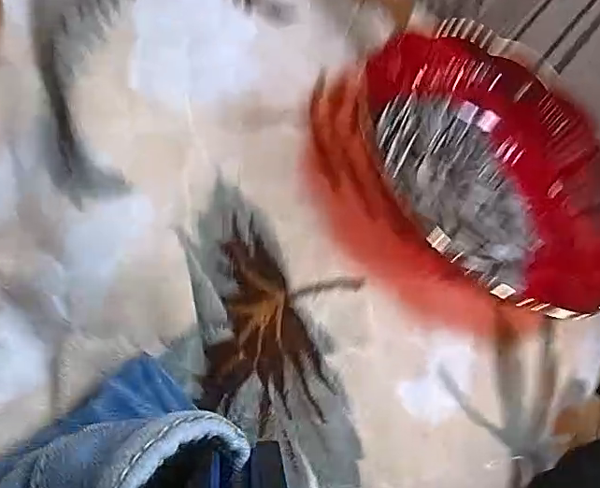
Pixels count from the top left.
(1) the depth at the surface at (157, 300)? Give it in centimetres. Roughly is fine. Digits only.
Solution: 21
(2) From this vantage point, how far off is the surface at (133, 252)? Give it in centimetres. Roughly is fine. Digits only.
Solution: 21
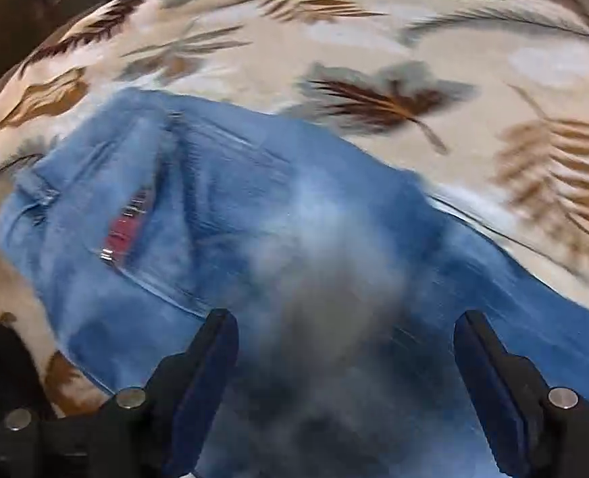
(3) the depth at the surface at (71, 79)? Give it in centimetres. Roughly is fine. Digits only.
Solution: 45
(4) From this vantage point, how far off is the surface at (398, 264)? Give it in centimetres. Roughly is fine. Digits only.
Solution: 21
